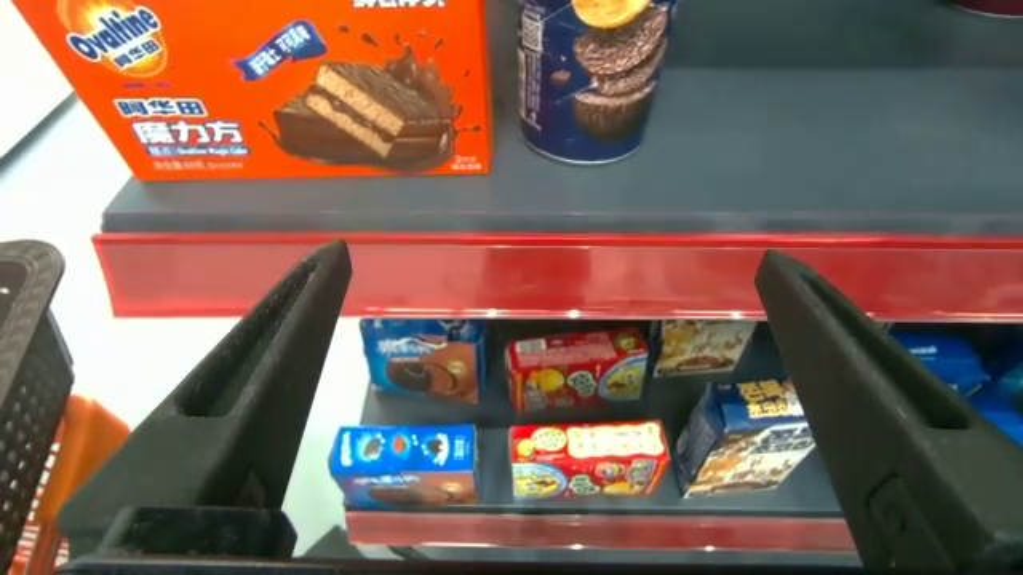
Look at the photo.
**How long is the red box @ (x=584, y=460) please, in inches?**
Around 5.8in long.

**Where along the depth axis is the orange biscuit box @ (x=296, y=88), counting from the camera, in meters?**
It's roughly 0.216m from the lens.

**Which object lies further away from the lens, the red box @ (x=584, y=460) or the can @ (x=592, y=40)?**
The red box lies farther out.

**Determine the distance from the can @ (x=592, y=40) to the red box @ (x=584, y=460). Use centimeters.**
About 37.5cm, straight-line.

